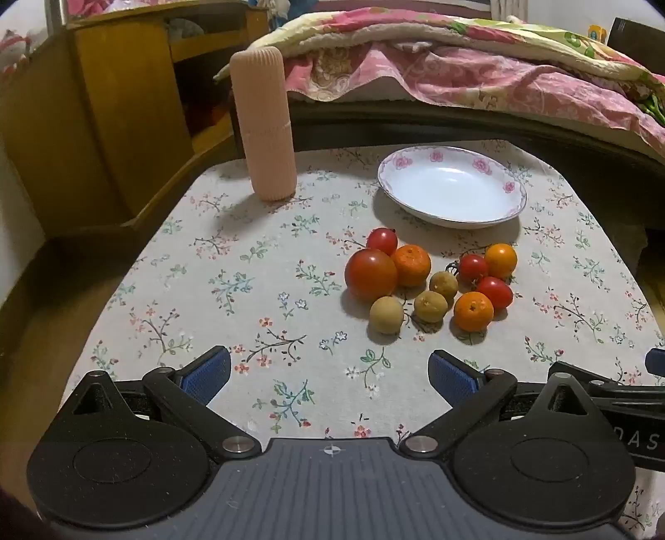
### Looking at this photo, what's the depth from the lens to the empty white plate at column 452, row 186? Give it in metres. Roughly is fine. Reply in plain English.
Estimated at 0.36 m.

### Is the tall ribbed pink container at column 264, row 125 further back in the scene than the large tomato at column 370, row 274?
yes

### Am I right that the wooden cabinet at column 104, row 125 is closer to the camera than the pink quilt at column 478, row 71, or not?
no

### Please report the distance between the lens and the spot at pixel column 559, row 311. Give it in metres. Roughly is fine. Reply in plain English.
0.23 m, roughly.

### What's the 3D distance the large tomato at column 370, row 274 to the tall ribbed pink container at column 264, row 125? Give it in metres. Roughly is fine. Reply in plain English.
Approximately 0.20 m.

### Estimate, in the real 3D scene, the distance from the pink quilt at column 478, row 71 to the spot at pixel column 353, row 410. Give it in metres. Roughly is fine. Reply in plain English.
The distance is about 0.46 m.

